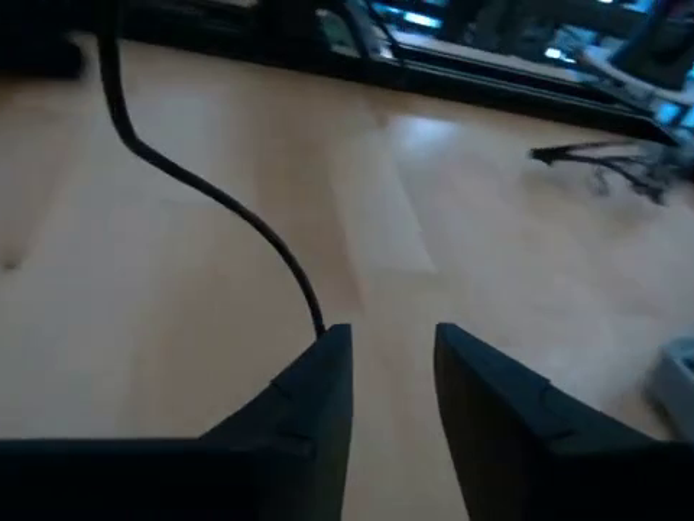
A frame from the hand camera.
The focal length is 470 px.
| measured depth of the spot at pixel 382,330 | 191mm |
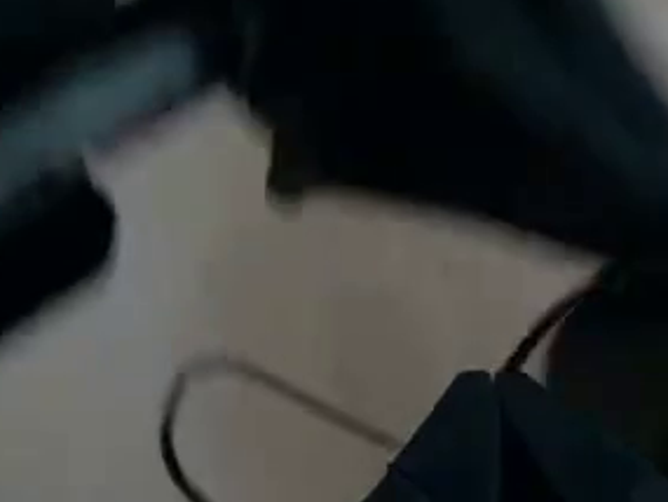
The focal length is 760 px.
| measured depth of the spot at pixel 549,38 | 114mm |
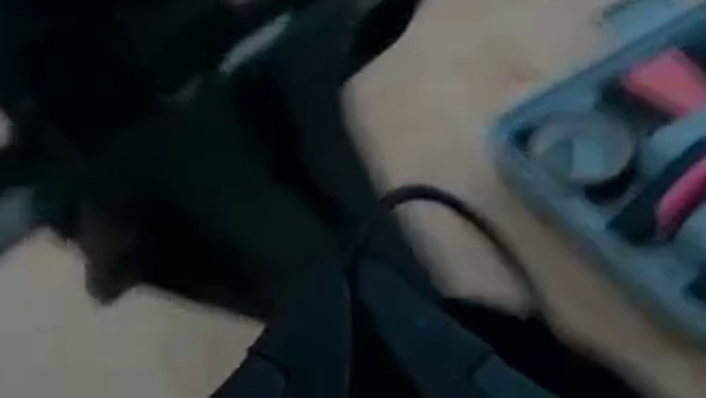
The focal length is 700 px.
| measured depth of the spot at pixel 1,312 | 302mm |
